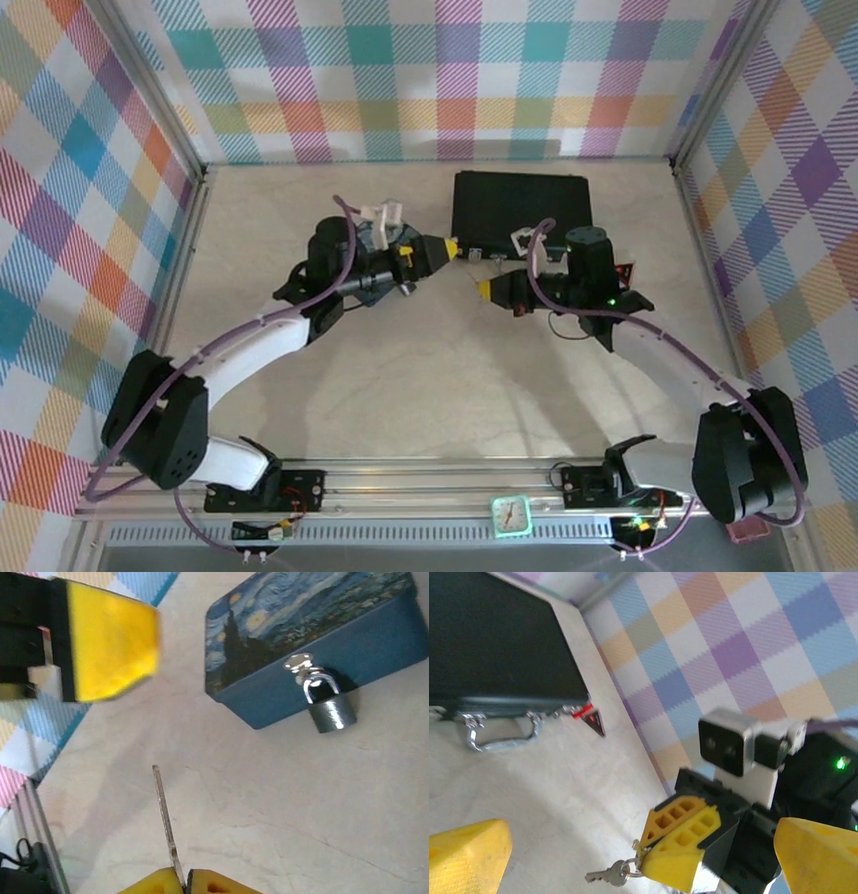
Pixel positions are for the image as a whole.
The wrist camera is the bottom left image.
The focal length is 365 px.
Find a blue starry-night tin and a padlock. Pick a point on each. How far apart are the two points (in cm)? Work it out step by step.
Blue starry-night tin: at (311, 614), depth ≈ 28.0 cm
Padlock: at (331, 710), depth ≈ 29.2 cm
Gap in the image plane ≈ 7.5 cm
Depth gap = 29.2 - 28.0 = 1.2 cm
Straight-line distance = √(gap in the image plane² + depth gap²) = √(7.5² + 1.2²) = 7.6 cm
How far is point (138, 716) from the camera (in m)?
0.55
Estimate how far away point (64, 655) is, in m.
0.19
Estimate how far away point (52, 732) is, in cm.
76.4
